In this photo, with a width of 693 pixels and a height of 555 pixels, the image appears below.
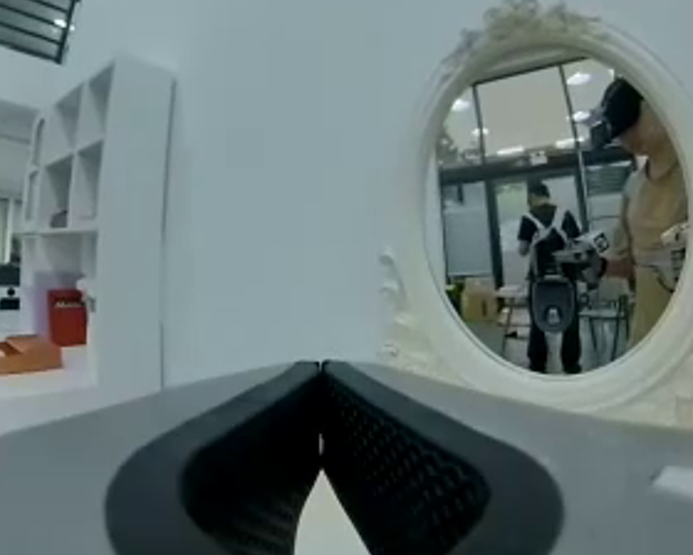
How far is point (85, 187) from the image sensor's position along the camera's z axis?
47.09 inches

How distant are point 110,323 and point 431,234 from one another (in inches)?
41.43

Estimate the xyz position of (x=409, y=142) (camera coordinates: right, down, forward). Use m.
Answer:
(0.123, -0.252, 0.677)

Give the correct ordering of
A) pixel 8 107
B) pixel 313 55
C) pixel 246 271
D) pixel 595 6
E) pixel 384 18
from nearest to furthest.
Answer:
pixel 595 6, pixel 384 18, pixel 313 55, pixel 246 271, pixel 8 107

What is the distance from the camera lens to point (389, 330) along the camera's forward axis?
741 mm

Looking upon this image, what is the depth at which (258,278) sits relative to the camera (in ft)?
3.298

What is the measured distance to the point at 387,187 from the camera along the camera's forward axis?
729mm

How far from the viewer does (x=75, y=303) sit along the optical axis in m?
1.476

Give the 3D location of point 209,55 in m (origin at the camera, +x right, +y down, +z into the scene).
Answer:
(-0.492, -0.763, 1.113)

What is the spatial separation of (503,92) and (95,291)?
4.129 feet

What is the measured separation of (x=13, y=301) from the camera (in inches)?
72.28

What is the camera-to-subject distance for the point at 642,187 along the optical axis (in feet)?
1.709

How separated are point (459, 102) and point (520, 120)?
0.121 metres

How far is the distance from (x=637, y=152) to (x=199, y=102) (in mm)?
1252

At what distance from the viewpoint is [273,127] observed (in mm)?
944

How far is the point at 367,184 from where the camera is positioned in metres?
0.795

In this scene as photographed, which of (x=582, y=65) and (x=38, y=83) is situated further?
(x=38, y=83)

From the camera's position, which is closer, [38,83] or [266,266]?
[266,266]

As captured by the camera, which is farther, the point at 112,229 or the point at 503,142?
the point at 112,229

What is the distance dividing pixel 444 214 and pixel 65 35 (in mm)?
3773

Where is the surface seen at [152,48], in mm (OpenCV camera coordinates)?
(-903, -1006, 1367)

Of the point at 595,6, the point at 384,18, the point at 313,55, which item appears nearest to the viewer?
the point at 595,6

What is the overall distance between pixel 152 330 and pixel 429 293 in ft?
3.360
